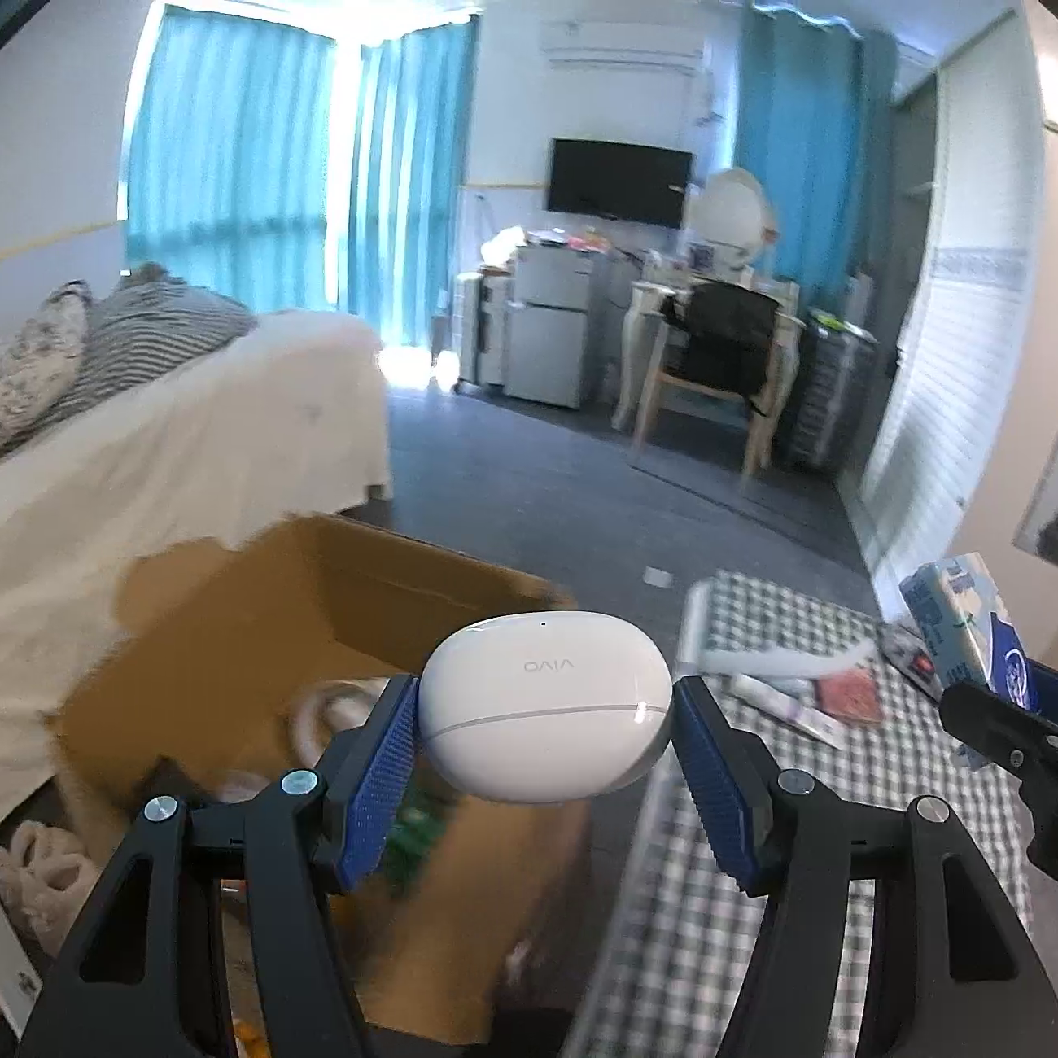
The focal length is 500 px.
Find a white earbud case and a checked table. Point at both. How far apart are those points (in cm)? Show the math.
White earbud case: pixel (545, 705), depth ≈ 10.0 cm
Checked table: pixel (728, 937), depth ≈ 22.2 cm
Offset across the image ≈ 22.6 cm
Depth offset = 22.2 − 10.0 = 12.2 cm
Distance = √(offset across the image² + depth offset²) = √(22.6² + 12.2²) = 25.7 cm
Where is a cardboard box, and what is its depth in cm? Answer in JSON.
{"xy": [370, 587], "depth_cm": 39.0}
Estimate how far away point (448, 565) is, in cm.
34.8
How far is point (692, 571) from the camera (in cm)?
140.8
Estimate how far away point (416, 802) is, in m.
0.313
